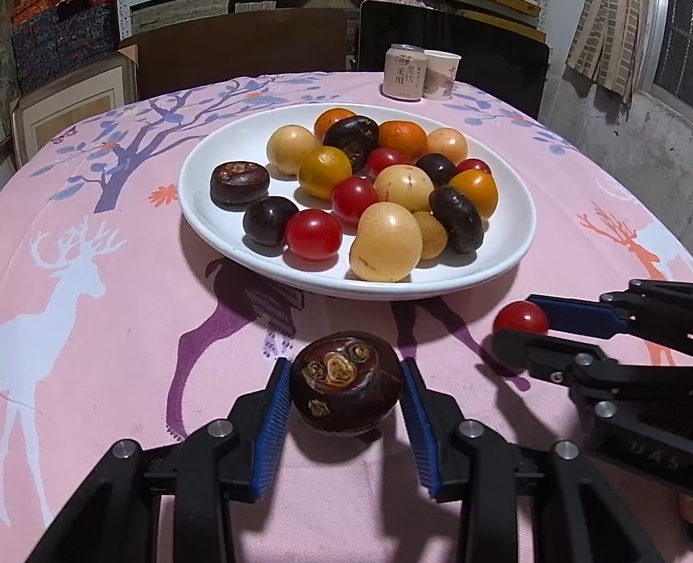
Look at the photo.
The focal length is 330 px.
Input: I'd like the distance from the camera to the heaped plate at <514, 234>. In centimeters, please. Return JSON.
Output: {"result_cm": 18.9}
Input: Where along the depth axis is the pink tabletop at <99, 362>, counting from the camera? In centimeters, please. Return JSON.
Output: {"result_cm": 13.3}
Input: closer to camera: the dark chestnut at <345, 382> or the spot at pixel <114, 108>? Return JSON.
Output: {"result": "dark chestnut at <345, 382>"}
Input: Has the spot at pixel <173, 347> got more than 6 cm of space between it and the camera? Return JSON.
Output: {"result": true}
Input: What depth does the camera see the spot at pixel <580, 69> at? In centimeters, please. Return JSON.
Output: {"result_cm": 96.1}
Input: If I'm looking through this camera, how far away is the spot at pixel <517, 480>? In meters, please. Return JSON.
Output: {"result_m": 0.061}
